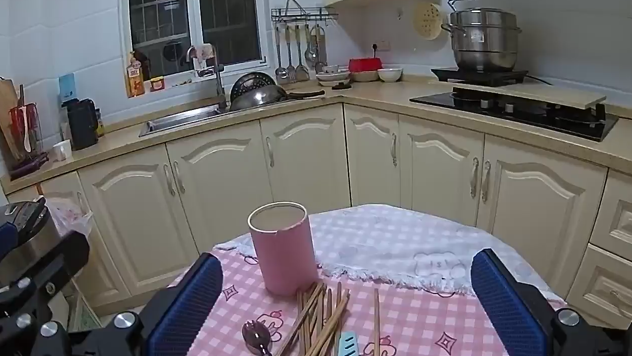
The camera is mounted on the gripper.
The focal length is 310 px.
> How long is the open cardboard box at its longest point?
I can't tell, because I don't see any open cardboard box.
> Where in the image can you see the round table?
<446, 339>
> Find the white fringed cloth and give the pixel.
<395, 248>
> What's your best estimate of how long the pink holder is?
0.134 m
